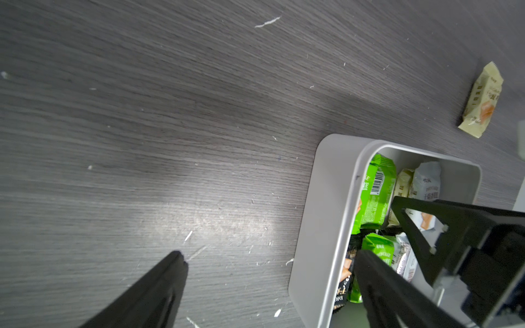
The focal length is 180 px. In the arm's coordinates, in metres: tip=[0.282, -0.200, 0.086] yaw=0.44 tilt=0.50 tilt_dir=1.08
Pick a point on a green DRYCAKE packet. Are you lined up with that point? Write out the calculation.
Green DRYCAKE packet: pixel (381, 189)
Spot straight below the gripper: (231, 207)
Gap right in the image: about 0.162 m
Gap up in the image: about 0.000 m
Image right, in the arm's axes = (cos(yaw), sin(yaw)) = (cos(0.44), sin(0.44)) = (0.905, 0.426)
Image up, in the arm's axes = (-sin(yaw), cos(yaw)) = (-0.426, 0.905)
Move = gap right * image right + gap up * image up = 0.162 * (0.905, 0.426) + 0.000 * (-0.426, 0.905) = (0.147, 0.069) m
New position = tip + move = (0.282, -0.200) + (0.147, 0.069) = (0.429, -0.131) m
Distance to move = sqrt(0.147^2 + 0.069^2) = 0.162 m
Lined up (within 0.02 m)? 0.162 >= 0.02, so no
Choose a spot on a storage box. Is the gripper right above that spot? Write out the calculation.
Storage box: pixel (345, 153)
Spot straight below the gripper: (231, 207)
Gap right in the image: about 0.088 m
Gap up in the image: about 0.045 m
Image right, in the arm's axes = (cos(yaw), sin(yaw)) = (cos(0.44), sin(0.44)) = (0.905, 0.426)
Image up, in the arm's axes = (-sin(yaw), cos(yaw)) = (-0.426, 0.905)
Move = gap right * image right + gap up * image up = 0.088 * (0.905, 0.426) + 0.045 * (-0.426, 0.905) = (0.060, 0.078) m
New position = tip + move = (0.282, -0.200) + (0.060, 0.078) = (0.342, -0.122) m
Distance to move = sqrt(0.060^2 + 0.078^2) = 0.098 m
Lined up (within 0.02 m)? 0.098 >= 0.02, so no
